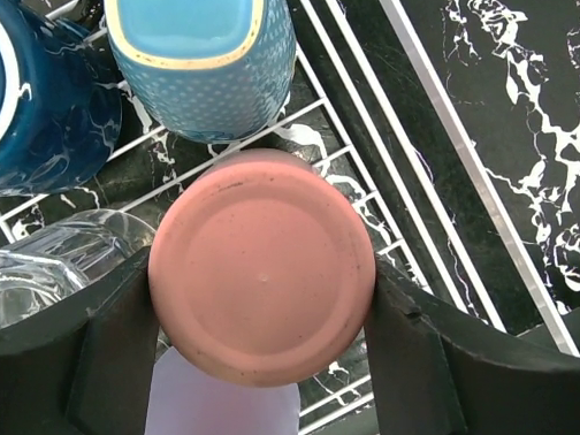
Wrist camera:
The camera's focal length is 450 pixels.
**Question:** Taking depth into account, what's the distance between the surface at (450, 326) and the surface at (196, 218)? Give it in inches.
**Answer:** ~2.6 in

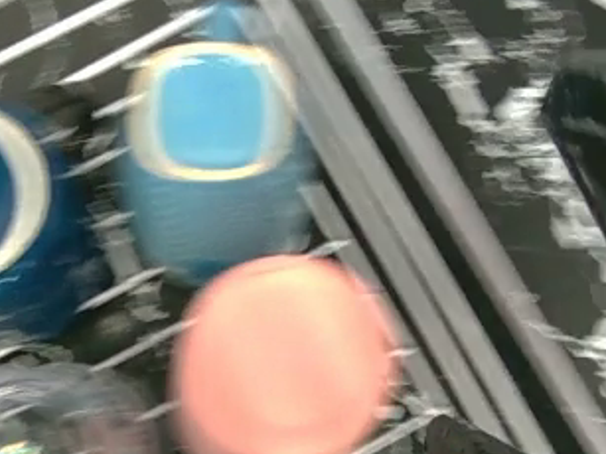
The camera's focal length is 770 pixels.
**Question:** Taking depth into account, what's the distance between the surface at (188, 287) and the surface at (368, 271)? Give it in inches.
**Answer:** ~3.5 in

